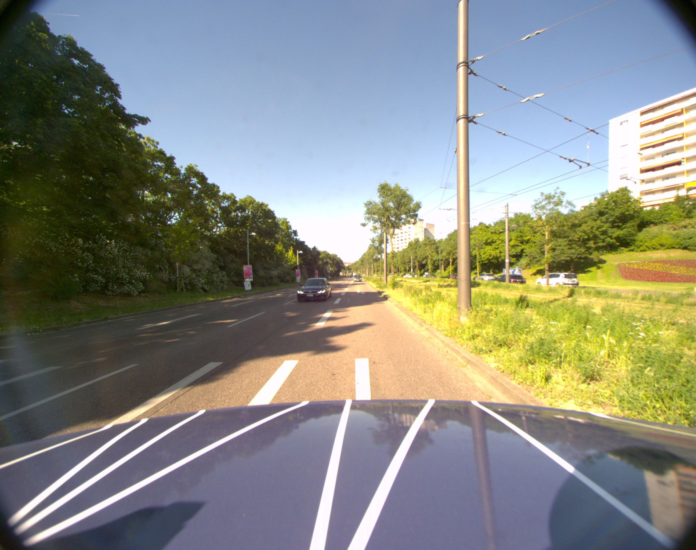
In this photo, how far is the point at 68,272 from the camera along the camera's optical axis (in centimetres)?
1258

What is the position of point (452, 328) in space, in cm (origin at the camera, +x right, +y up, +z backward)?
(252, -124, -600)

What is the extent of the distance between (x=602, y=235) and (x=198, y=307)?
51341 millimetres

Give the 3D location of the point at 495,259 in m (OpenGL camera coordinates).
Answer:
(27.92, 3.56, -46.56)

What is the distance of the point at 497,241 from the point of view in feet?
156

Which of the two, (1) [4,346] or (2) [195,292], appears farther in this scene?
(2) [195,292]

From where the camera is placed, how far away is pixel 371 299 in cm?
1635

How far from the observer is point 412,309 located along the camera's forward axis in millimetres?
9567

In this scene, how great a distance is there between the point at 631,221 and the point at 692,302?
3570 cm

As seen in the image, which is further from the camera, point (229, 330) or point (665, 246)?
point (665, 246)

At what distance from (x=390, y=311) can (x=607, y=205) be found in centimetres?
4471

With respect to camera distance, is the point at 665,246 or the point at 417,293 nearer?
the point at 417,293

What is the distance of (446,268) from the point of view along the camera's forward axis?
255 feet

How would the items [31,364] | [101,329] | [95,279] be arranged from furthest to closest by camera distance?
[95,279], [101,329], [31,364]

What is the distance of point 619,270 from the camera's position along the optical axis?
31771 mm

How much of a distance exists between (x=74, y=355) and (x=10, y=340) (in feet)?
12.6

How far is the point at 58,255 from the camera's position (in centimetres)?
1271

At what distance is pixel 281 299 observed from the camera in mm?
18125

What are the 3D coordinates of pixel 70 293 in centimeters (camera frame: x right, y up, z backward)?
(-1335, -76, -1171)

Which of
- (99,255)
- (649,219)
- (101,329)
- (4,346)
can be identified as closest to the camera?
(4,346)

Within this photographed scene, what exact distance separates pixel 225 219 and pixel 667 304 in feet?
106

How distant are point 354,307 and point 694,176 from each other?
8755 centimetres

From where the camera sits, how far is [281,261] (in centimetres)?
4017
